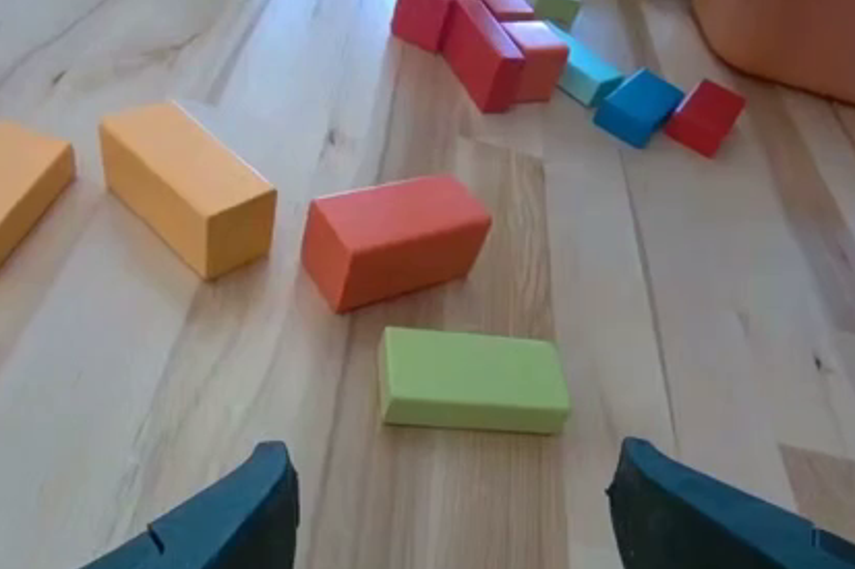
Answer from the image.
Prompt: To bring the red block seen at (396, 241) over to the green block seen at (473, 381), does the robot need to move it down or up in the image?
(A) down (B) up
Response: A

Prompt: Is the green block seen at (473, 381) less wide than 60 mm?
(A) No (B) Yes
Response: B

